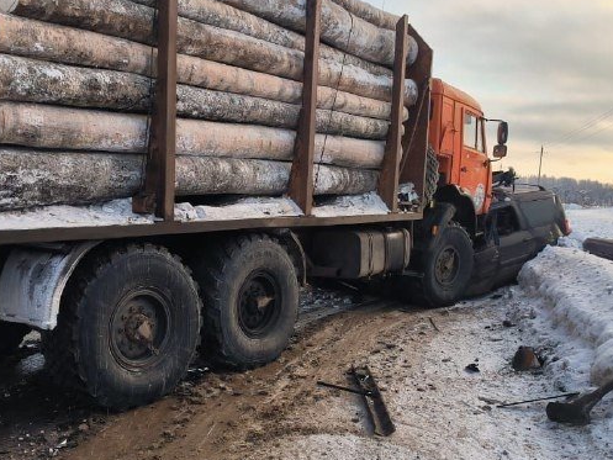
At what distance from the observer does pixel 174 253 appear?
554 cm

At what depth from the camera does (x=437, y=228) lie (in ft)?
29.4

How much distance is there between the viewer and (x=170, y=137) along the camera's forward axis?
4761mm

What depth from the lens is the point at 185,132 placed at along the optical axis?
5056 mm

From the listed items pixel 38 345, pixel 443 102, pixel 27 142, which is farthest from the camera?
pixel 443 102

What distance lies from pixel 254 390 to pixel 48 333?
1.76 meters

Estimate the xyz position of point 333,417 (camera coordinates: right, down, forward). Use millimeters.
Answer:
(209, 1439, 4716)

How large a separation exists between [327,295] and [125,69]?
5.57 m

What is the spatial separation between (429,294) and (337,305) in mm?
1336

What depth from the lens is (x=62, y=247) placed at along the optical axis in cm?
431

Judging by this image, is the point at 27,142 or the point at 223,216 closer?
the point at 27,142

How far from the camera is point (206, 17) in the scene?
5.18 m

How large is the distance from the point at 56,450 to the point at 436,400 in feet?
9.60

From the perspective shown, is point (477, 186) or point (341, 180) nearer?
point (341, 180)

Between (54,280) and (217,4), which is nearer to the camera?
(54,280)

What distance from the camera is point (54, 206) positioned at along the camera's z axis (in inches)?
172

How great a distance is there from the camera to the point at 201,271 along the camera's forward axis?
5497mm

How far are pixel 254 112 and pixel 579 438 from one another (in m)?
3.76

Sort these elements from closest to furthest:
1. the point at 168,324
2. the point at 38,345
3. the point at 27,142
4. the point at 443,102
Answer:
the point at 27,142 < the point at 168,324 < the point at 38,345 < the point at 443,102

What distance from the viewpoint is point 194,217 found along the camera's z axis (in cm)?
501

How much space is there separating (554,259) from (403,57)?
4134mm

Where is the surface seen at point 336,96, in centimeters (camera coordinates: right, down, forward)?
(32, -139, 676)

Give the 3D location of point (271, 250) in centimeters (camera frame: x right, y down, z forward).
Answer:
(-32, 20, 594)
